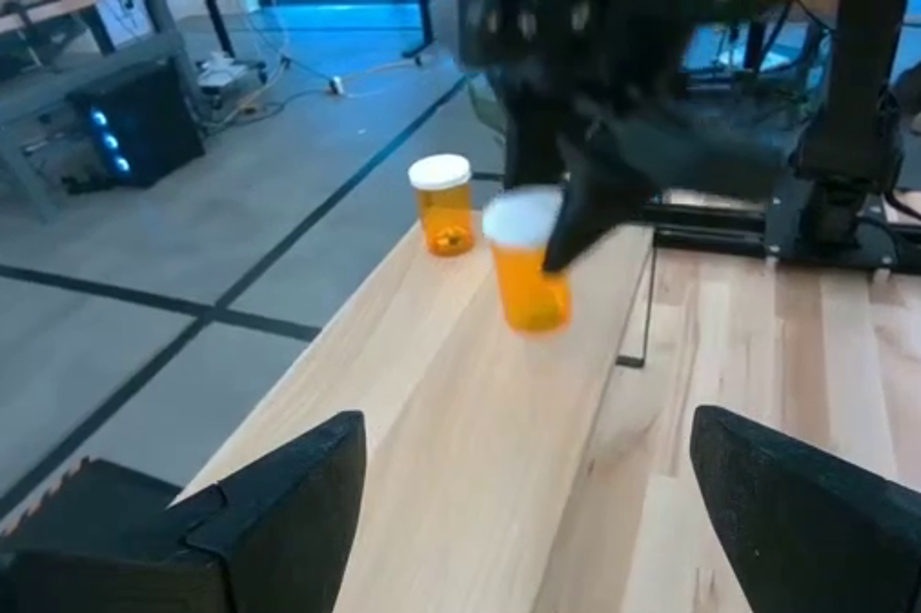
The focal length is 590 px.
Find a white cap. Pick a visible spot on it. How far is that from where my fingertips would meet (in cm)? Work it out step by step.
Where the fingertips would meet: at (528, 436), depth ≈ 11.0 cm
White cap: at (441, 171), depth ≈ 43.1 cm
Forward = object depth - fingertip depth = 43.1 - 11.0 = 32.1 cm
Right of the fingertips ≈ -3.4 cm
Down from the fingertips ≈ -13.7 cm
Total distance = √(forward² + right² + down²) = √(32.1² + (-3.4)² + (-13.7)²) = 35.1 cm
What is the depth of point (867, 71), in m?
0.490
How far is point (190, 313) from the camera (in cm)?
215.5
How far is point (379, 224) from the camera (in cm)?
250.7
